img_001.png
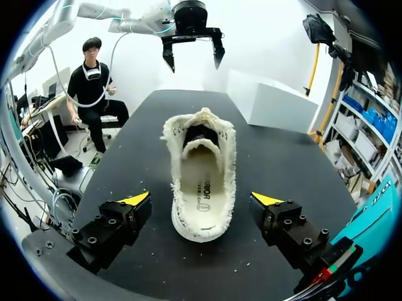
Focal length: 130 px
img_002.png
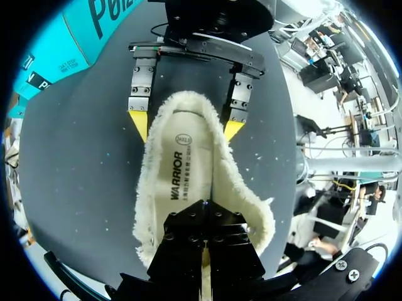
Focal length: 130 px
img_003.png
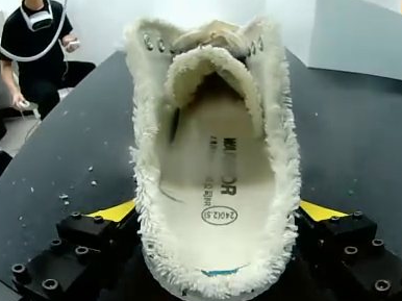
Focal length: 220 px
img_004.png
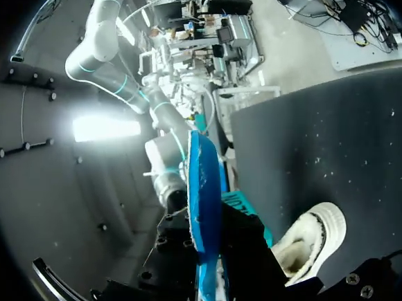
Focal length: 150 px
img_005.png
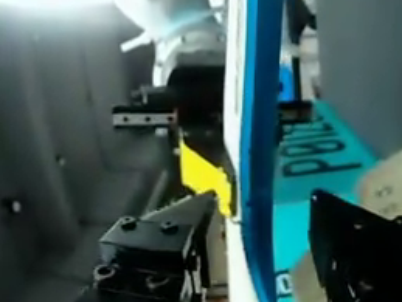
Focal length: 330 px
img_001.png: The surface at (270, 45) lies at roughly 1.07 meters from the camera.
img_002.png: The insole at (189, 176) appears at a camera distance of 0.13 meters.
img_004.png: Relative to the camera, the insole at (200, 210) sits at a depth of 0.07 meters.
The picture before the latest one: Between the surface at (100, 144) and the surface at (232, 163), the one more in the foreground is the surface at (232, 163).
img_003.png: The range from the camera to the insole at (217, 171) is 0.13 meters.
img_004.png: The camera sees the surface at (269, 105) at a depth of 0.29 meters.
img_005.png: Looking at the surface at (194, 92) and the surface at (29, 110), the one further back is the surface at (29, 110).
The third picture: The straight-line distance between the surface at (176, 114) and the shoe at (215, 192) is 0.07 meters.
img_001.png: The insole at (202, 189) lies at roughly 0.18 meters from the camera.
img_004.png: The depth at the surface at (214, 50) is 1.86 meters.
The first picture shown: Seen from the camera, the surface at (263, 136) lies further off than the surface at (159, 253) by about 0.24 meters.
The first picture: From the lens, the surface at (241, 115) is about 0.45 meters away.
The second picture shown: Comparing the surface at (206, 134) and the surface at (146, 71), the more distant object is the surface at (206, 134).
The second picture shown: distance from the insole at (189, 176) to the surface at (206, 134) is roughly 0.05 meters
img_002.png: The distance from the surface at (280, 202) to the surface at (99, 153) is 0.30 meters.
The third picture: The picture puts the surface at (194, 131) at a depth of 0.15 meters.
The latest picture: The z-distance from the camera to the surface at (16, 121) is 2.88 meters.
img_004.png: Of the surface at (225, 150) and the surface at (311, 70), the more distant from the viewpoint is the surface at (225, 150).
